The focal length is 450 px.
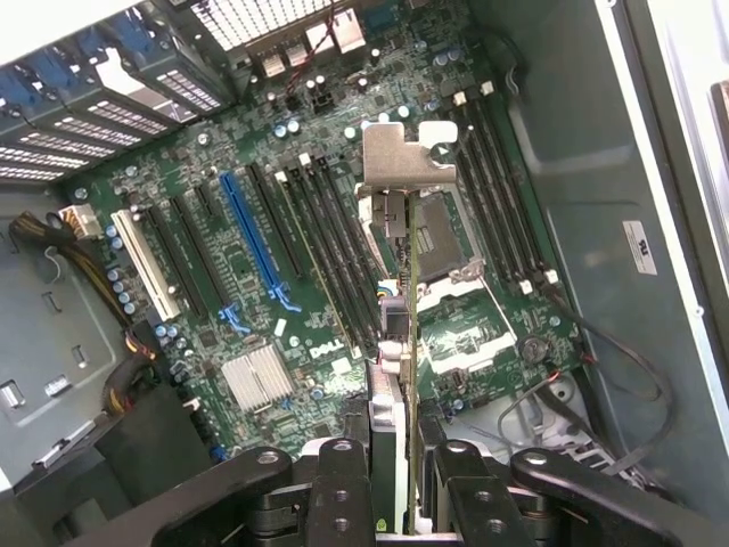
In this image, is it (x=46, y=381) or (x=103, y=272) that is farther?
(x=103, y=272)

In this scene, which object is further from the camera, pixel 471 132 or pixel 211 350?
pixel 211 350

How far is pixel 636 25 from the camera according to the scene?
178 mm

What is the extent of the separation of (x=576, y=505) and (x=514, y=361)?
277 millimetres

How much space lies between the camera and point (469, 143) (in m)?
0.326

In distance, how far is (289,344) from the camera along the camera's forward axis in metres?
0.349

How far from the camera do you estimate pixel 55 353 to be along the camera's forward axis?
0.881 ft

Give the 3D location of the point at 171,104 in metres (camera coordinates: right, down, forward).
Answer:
(-0.118, -0.108, 0.275)

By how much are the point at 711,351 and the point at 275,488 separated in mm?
209

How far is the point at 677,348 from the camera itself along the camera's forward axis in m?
0.231

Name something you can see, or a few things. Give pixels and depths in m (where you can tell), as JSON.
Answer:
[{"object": "gpu", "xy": [396, 331]}, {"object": "motherboard", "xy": [239, 285], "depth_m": 0.341}]

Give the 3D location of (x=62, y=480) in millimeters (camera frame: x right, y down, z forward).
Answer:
(-152, 101, 223)

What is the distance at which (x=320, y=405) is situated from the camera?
35.8 cm

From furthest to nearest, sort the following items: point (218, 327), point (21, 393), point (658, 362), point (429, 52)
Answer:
point (218, 327)
point (429, 52)
point (658, 362)
point (21, 393)

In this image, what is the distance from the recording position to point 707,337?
202 millimetres

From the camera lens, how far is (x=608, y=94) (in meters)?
0.204

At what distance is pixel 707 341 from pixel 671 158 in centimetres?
8.5

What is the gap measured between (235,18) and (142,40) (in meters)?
0.061
